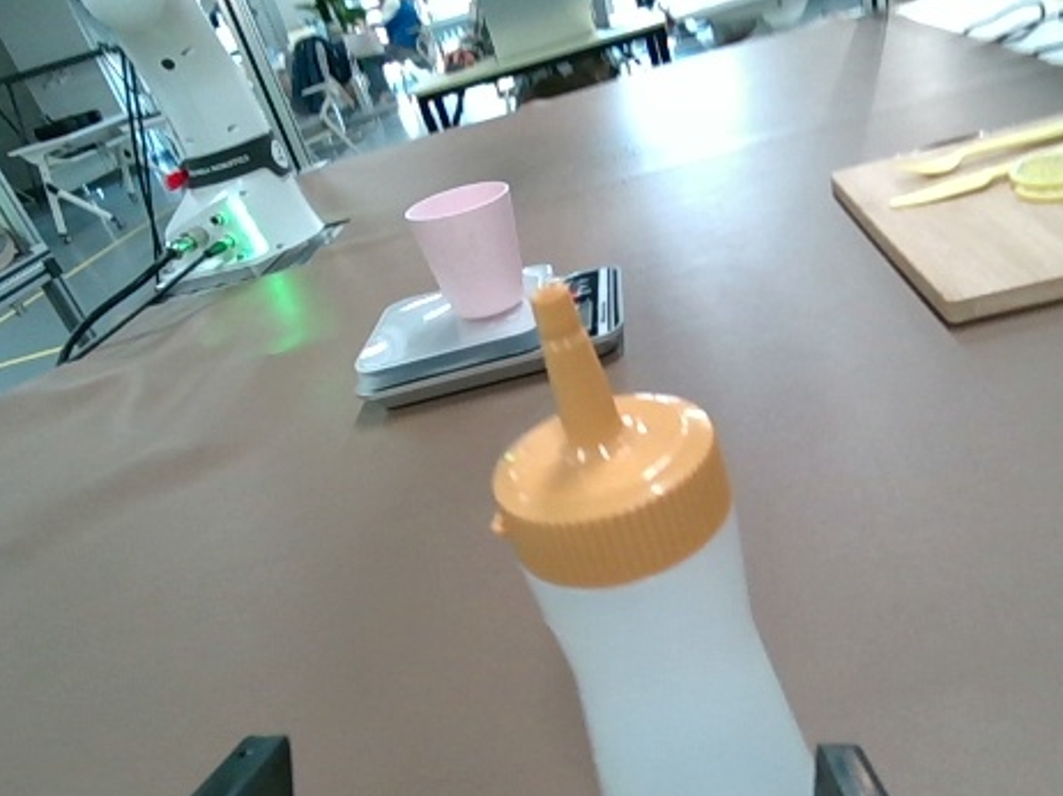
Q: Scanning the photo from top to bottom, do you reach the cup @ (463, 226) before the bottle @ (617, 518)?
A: yes
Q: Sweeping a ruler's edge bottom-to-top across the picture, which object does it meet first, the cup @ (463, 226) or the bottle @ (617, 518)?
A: the bottle
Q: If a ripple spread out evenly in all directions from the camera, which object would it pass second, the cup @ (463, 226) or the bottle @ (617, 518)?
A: the cup
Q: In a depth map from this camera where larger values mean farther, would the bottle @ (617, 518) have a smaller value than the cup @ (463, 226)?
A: yes
